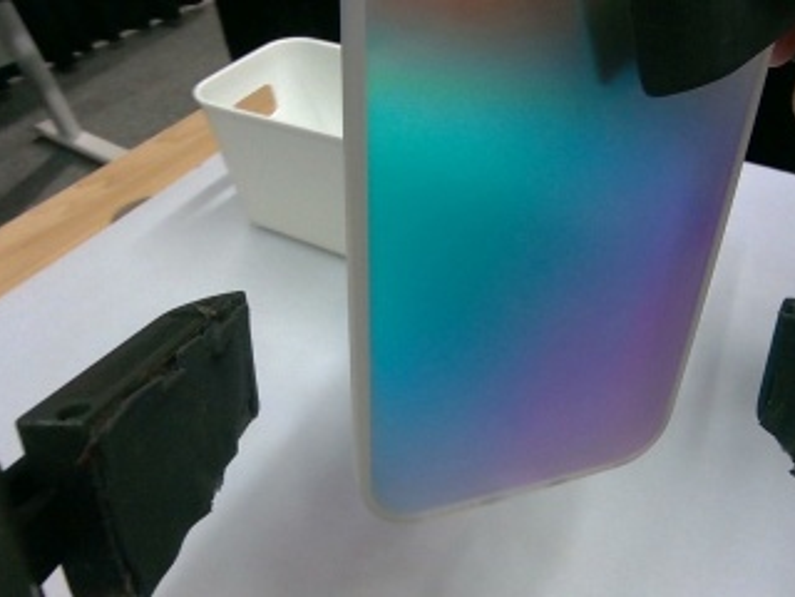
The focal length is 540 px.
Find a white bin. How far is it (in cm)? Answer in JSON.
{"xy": [279, 140], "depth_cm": 29.1}
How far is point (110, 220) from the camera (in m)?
0.405
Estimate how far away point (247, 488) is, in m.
0.245
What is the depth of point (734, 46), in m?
0.076
